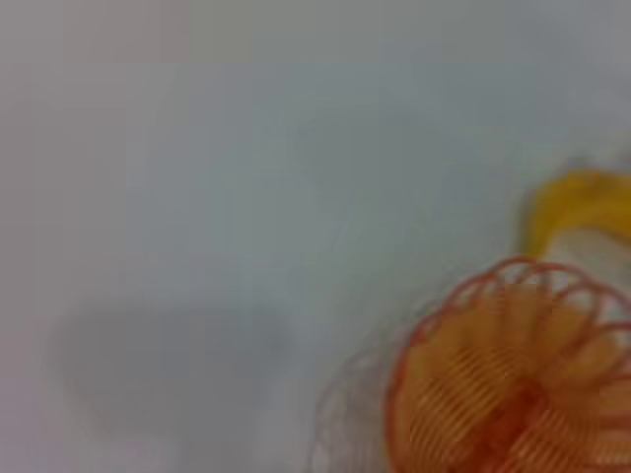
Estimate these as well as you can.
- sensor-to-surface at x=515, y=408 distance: 31.0 cm.
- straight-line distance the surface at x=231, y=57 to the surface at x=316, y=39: 7.9 cm.
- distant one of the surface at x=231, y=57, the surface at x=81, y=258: The surface at x=231, y=57.
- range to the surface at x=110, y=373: 26.8 cm.
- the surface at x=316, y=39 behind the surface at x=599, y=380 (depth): 13.3 cm.
